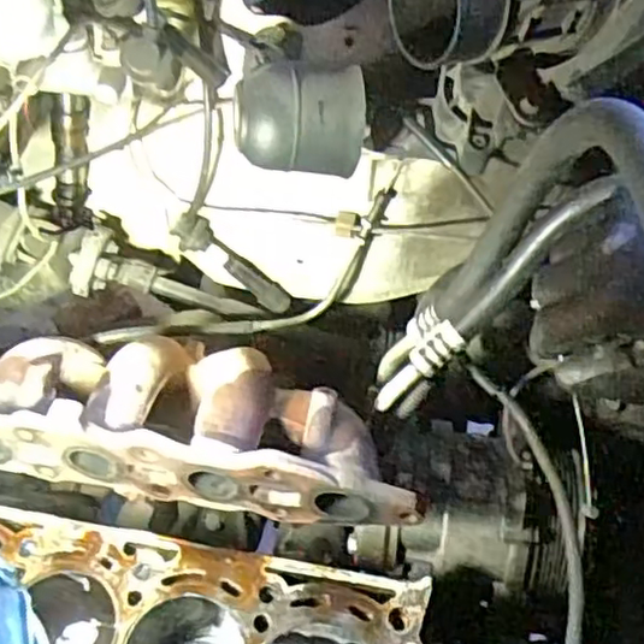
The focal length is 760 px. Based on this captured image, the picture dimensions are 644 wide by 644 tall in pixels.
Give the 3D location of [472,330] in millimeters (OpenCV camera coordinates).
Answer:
(101, 5, 520)

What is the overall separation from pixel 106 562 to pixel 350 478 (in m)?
0.178

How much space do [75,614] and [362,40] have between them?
466 millimetres

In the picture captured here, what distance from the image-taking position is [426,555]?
0.575 m

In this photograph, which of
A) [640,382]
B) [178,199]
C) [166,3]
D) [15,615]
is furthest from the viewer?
[178,199]

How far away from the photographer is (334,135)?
481 millimetres

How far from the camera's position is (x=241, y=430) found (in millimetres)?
511

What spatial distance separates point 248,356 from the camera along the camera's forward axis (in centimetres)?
55.6

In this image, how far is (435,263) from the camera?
2.330ft

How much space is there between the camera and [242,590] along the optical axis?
496mm

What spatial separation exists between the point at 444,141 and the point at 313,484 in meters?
0.244

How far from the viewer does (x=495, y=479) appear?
57.1 cm

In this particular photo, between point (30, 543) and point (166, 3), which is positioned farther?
point (166, 3)

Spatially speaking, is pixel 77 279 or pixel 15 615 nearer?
pixel 15 615

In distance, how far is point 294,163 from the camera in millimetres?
495

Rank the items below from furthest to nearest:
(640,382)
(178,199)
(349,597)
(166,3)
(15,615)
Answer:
(178,199)
(166,3)
(349,597)
(640,382)
(15,615)

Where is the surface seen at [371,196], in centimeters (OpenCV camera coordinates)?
(4.1, -10.4, 63.3)

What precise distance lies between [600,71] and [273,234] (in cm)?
33.2

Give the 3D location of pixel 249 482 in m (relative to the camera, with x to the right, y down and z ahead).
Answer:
(-0.046, 0.101, 0.484)

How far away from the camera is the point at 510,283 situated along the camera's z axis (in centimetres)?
49.9

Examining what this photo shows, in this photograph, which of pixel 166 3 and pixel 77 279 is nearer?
pixel 166 3

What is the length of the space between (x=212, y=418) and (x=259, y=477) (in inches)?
2.39

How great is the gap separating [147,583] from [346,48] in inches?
15.30
